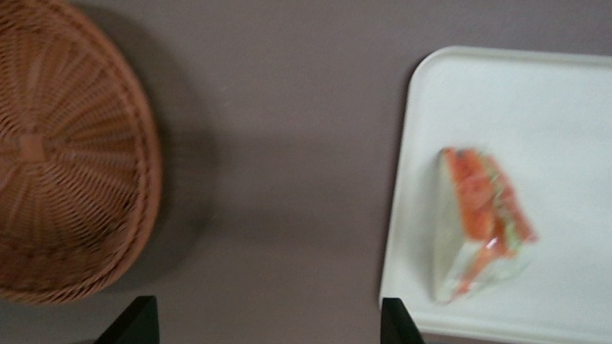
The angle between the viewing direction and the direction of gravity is 13°.
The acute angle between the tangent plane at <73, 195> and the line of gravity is 87°.
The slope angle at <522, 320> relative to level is 2°.
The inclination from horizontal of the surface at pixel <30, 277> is 52°.
